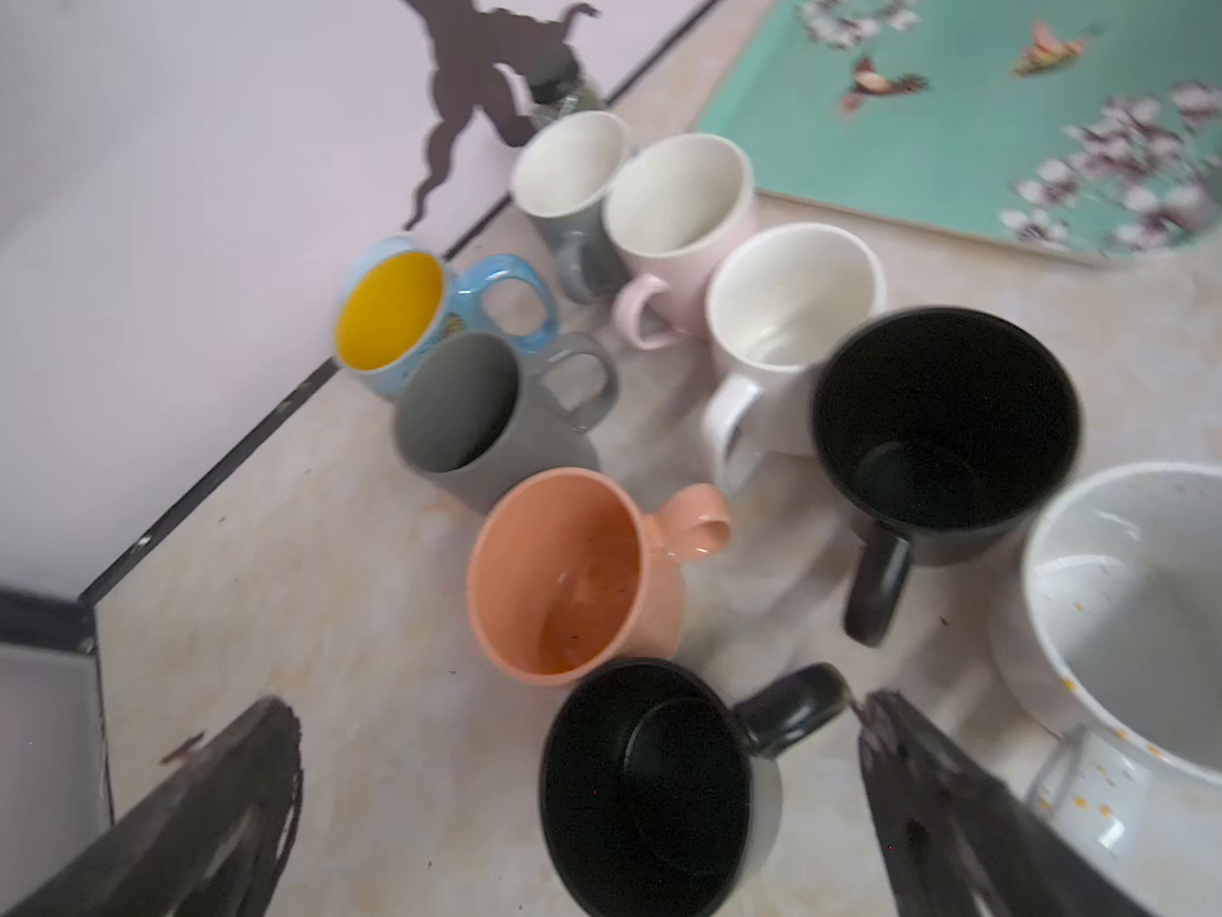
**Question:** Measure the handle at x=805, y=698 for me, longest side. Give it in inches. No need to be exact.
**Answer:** Estimated 2 inches.

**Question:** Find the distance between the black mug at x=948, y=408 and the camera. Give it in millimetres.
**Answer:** Close to 277 millimetres.

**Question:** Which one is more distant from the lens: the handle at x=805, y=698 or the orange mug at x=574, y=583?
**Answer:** The orange mug is farther.

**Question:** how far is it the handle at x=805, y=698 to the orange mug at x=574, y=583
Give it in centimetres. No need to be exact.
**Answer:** roughly 15 centimetres

